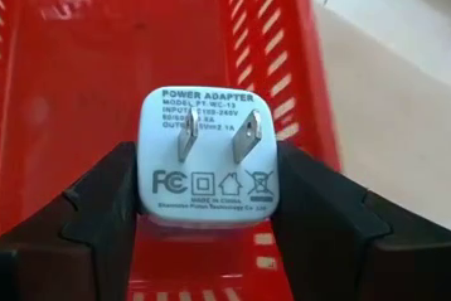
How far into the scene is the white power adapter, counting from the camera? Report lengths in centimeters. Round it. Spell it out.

Nine centimetres

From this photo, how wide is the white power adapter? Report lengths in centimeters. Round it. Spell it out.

Three centimetres

